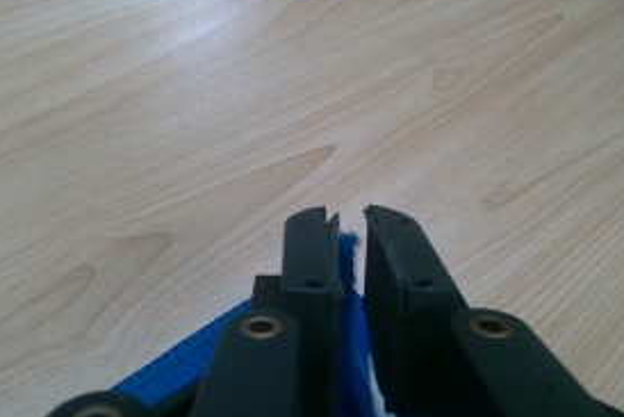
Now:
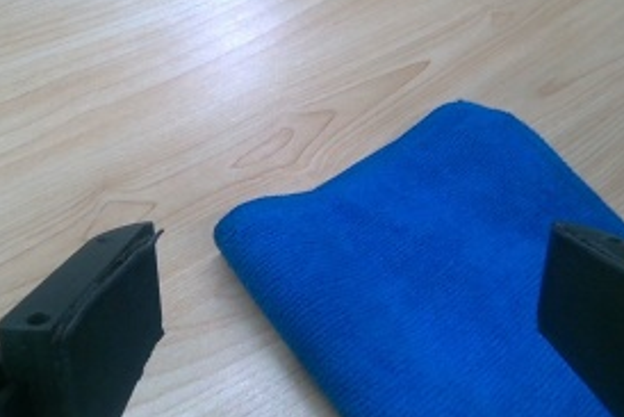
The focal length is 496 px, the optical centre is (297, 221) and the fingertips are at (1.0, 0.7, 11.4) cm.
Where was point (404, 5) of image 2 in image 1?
[315, 50]
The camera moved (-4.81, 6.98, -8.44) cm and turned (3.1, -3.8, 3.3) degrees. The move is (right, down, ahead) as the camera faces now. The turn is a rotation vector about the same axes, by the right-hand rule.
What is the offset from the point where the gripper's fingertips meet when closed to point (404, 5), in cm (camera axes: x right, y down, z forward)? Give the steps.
Match in image 1: (315, 50)
Lens distortion: small
With the camera's turn undone = (315, 50) rotated by (-3.1, 3.8, -3.3) degrees = (338, 77)
Disparity in y = 77 - 5 = 72 px
Pixels from centre = 77 - 221 = -144 px
Depth = (focal length · move down - pixels from centre · move ahead) / disparity = (496 · 6.98 - (-144) · (-8.44)) / 72 = (3462.08 - 1215.36) / 72 = 2246.72 / 72 = 31.2 cm
Right of the camera = (x - centre x) · depth / focal length = (404 - 297) · 31.2 / 496 = 6.7 cm
Down from the camera = (y - centre y) · depth / focal length = (5 - 221) · 31.2 / 496 = -13.6 cm
Offset = (right, down, depth) - fingertips = (6.7, -13.6, 31.2) - (1.0, 0.7, 11.4) = (5.7, -14.3, 19.8) cm
Would closing now pinch that exact spot? no
